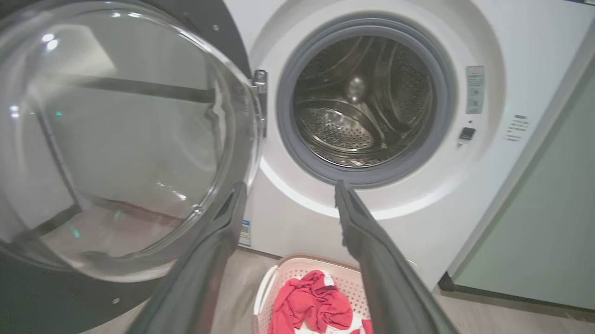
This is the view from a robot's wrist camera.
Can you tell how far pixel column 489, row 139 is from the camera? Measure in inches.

15.7 in

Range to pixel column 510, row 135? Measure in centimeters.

38.4 cm

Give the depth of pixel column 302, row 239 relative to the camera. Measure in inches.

24.6 in

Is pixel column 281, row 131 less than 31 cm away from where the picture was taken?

no

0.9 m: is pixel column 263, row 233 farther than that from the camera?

no

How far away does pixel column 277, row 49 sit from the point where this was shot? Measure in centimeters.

41.7 cm

